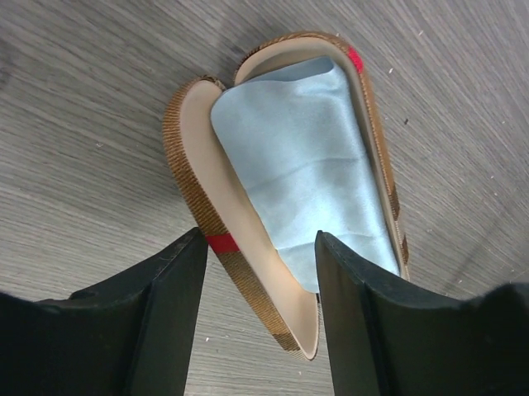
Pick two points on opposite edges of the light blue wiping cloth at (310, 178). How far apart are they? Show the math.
True size ≈ 6.2 cm
Endpoints: (248, 196), (368, 162)
Apparent size = √((368 − 248)² + (196 − 162)²) = 125 px
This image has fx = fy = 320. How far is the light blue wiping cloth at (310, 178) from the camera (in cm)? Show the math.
Distance = focal length × true size / apparent size = 320 × 6.2 / 125 = 15.9 cm
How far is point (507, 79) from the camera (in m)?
0.23
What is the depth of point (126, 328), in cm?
6.4
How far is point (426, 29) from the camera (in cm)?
18.7
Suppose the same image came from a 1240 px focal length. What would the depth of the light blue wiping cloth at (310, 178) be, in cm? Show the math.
Distance = focal length × true size / apparent size = 1240 × 6.2 / 125 = 61.5 cm
